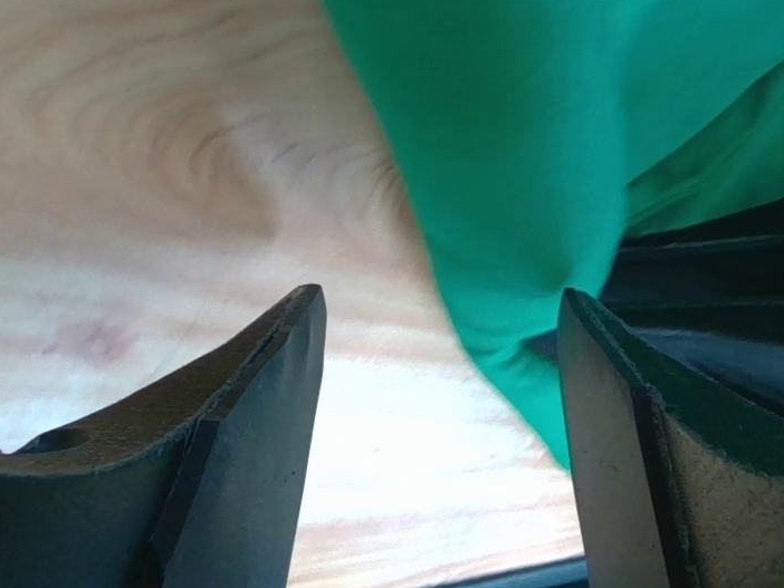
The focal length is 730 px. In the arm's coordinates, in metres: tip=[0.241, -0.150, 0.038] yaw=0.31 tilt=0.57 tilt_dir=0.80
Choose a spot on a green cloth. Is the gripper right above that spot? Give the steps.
Green cloth: at (675, 1)
Where the gripper would land: (372, 223)
Gap right in the image ≈ 0.082 m
Gap up in the image ≈ 0.042 m
Image right, in the arm's axes = (cos(yaw), sin(yaw)) = (cos(0.31), sin(0.31)) = (0.952, 0.305)
Image up, in the arm's axes = (-sin(yaw), cos(yaw)) = (-0.305, 0.952)
Move = gap right * image right + gap up * image up = 0.082 * (0.952, 0.305) + 0.042 * (-0.305, 0.952) = (0.065, 0.065) m
New position = tip + move = (0.241, -0.150) + (0.065, 0.065) = (0.306, -0.085) m
Length of the move = sqrt(0.065^2 + 0.065^2) = 0.092 m
Lined up (within 0.02 m)? 0.092 >= 0.02, so no
